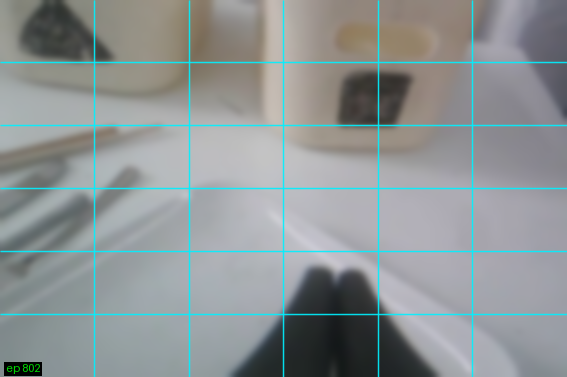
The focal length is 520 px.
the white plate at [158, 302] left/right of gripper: left
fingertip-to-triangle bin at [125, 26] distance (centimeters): 35
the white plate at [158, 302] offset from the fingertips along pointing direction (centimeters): 14
